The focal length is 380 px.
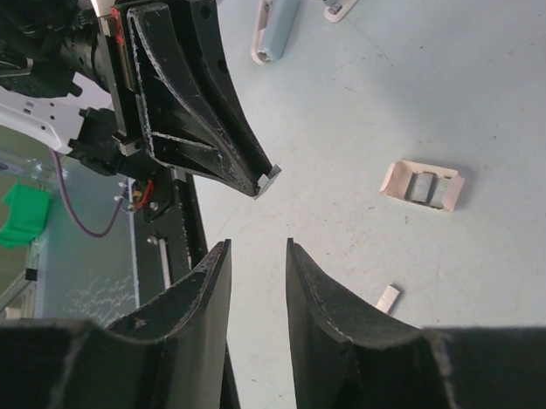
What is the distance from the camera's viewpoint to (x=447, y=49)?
36.5 centimetres

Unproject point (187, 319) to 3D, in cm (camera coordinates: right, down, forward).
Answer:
(-1.7, 2.3, 7.4)

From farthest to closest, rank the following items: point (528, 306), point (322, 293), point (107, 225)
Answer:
point (107, 225) > point (528, 306) > point (322, 293)

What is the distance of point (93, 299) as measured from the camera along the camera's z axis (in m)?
0.65

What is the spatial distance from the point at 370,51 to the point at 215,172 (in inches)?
10.85

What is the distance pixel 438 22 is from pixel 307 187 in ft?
0.70

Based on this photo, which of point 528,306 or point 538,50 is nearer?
point 528,306

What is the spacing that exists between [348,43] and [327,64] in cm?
3.3

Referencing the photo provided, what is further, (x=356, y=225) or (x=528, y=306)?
(x=356, y=225)

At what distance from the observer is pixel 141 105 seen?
0.780ft

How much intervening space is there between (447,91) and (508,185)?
0.358 feet

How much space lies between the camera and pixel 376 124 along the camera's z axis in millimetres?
393

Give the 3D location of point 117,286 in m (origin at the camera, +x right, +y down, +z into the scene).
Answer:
(-0.256, 0.135, 0.609)

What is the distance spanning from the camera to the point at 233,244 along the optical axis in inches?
18.61

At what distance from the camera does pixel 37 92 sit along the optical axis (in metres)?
0.32

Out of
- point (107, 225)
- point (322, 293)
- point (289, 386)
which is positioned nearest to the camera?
point (322, 293)

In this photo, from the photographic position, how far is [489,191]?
0.30 m

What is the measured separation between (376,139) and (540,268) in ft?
0.60

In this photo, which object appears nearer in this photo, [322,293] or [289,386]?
[322,293]

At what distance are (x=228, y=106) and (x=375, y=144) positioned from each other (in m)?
0.20

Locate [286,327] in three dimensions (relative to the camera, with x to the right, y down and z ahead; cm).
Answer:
(1.3, 12.7, 38.8)

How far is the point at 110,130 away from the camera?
552 millimetres

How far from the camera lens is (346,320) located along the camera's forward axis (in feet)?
0.24
